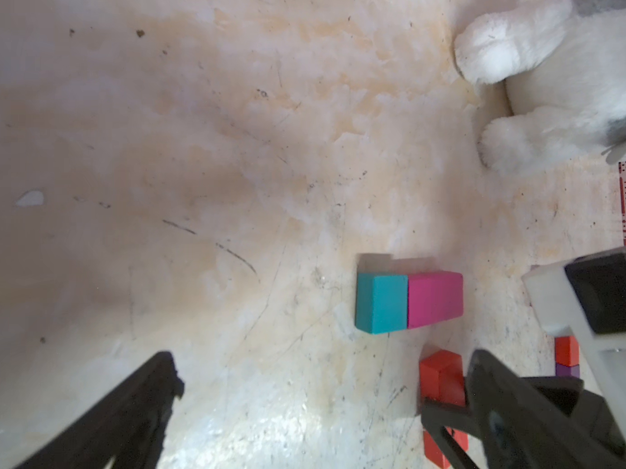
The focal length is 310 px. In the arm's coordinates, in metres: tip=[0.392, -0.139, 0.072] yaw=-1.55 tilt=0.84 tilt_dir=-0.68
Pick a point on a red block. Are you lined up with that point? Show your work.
Red block: at (443, 386)
Going straight down, the gripper lands at: (246, 325)
Error right in the picture ≈ 0.134 m
Error up in the picture ≈ -0.054 m
Picture right, in the arm's axes = (cos(yaw), sin(yaw)) = (cos(-1.55), sin(-1.55)) = (0.021, -1.000)
Picture up, in the arm's axes = (-sin(yaw), cos(yaw)) = (1.000, 0.021)
Move = error right × picture right + error up × picture up = 0.134 × (0.021, -1.000) + (-0.054) × (1.000, 0.021) = (-0.051, -0.135) m
Target = tip + move = (0.392, -0.139) + (-0.051, -0.135) = (0.341, -0.274) m
Distance to move = √((-0.051)² + (-0.135)²) = 0.144 m
Lined up (within 0.02 m)? 0.144 ≥ 0.02, so no
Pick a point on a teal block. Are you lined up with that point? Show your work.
Teal block: at (383, 291)
Going straight down, the gripper lands at: (246, 325)
Error right in the picture ≈ 0.075 m
Error up in the picture ≈ 0.009 m
Picture right, in the arm's axes = (cos(yaw), sin(yaw)) = (cos(-1.55), sin(-1.55)) = (0.021, -1.000)
Picture up, in the arm's axes = (-sin(yaw), cos(yaw)) = (1.000, 0.021)
Move = error right × picture right + error up × picture up = 0.075 × (0.021, -1.000) + 0.009 × (1.000, 0.021) = (0.011, -0.075) m
Target = tip + move = (0.392, -0.139) + (0.011, -0.075) = (0.403, -0.214) m
Distance to move = √(0.011² + (-0.075)²) = 0.076 m
Lined up (within 0.02 m)? 0.076 ≥ 0.02, so no
